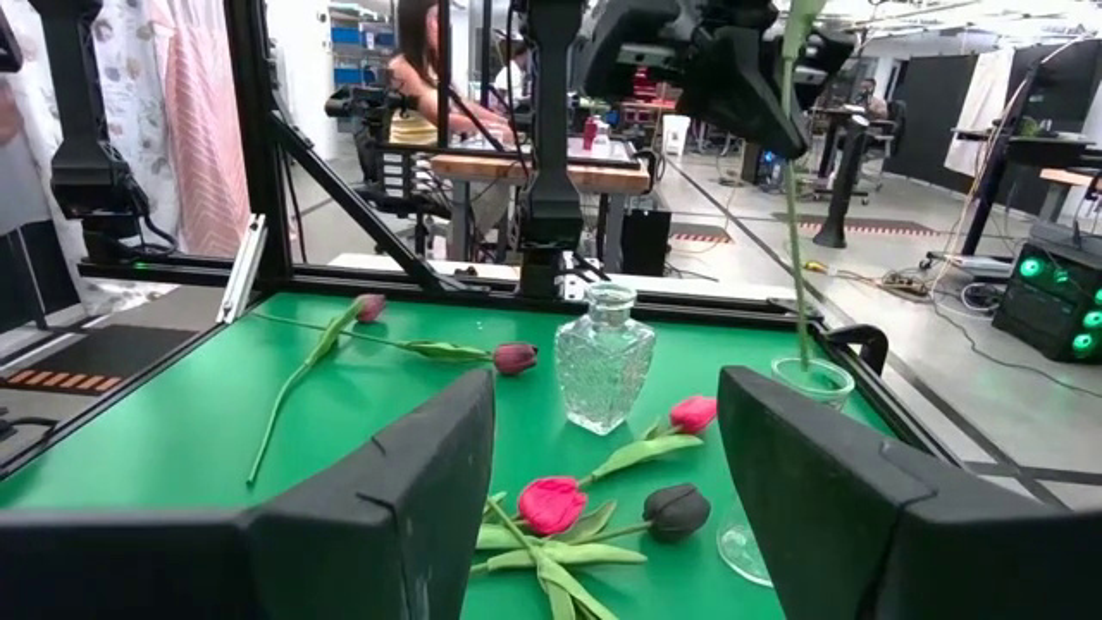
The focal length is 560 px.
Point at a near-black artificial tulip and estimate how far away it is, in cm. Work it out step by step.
Location: (675, 507)
Opposite edges: (652, 524), (704, 497)
Size in the image = sqrt((704 - 652)**2 + (524 - 497)**2) = 59 px
Physical size ~ 4.1 cm
Depth = focal length * physical size / size in the image = 560 * 4.1 / 59 = 38.9 cm
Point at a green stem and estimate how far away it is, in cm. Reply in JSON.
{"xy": [300, 372], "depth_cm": 55.0}
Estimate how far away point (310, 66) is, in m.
4.640
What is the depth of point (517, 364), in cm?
56.9
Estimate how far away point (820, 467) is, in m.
0.072
